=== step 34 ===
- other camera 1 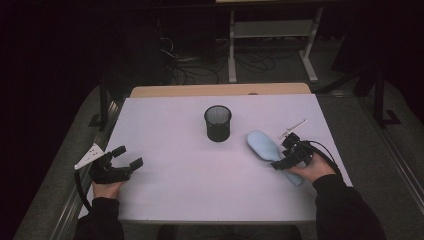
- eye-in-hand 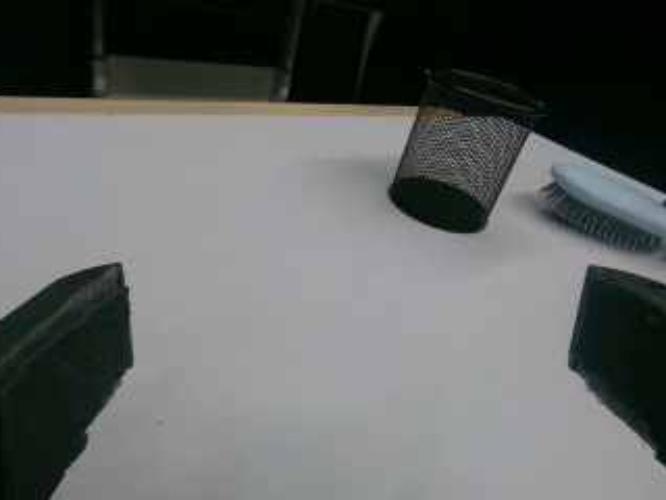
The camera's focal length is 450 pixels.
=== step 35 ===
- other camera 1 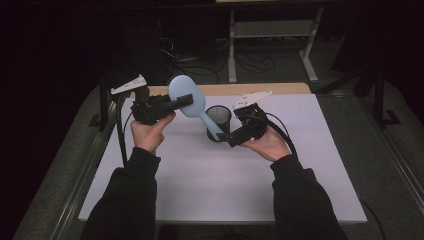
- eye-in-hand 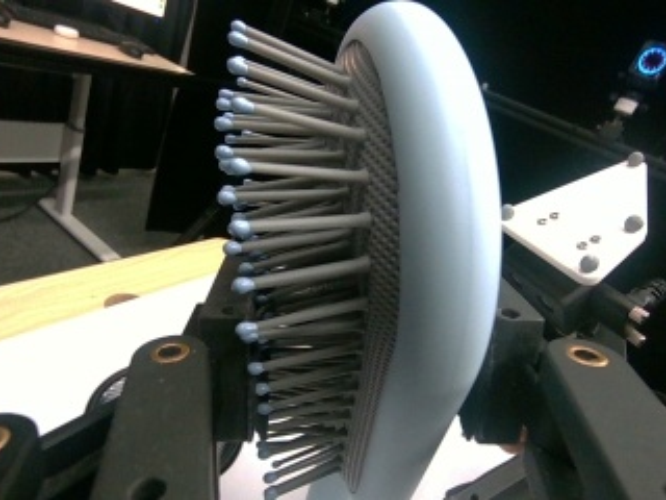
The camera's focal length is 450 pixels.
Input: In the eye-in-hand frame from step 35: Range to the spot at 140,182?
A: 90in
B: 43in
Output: A
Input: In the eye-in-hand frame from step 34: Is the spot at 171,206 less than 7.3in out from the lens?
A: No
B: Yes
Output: A
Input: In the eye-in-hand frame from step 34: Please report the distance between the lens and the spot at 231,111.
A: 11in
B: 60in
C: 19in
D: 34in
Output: C
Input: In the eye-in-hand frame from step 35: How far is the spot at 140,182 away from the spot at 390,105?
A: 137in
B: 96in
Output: B
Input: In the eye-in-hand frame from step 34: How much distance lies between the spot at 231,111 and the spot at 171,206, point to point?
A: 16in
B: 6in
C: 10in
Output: C
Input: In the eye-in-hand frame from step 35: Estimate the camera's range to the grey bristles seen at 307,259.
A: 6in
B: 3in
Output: B
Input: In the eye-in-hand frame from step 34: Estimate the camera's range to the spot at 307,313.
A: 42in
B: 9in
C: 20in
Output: B
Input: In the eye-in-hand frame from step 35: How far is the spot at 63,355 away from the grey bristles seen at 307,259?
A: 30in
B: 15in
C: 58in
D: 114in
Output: B
